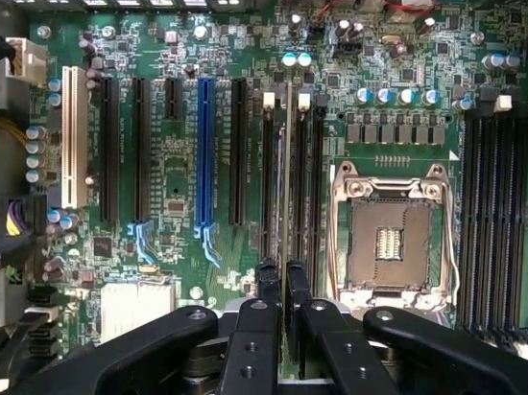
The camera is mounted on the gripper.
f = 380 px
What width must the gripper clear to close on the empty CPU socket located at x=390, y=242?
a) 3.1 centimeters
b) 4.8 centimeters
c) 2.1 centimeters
b
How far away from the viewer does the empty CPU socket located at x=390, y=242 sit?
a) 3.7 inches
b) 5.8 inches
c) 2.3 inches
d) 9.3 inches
d
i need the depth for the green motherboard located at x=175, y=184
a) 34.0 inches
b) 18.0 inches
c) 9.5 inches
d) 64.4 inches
c
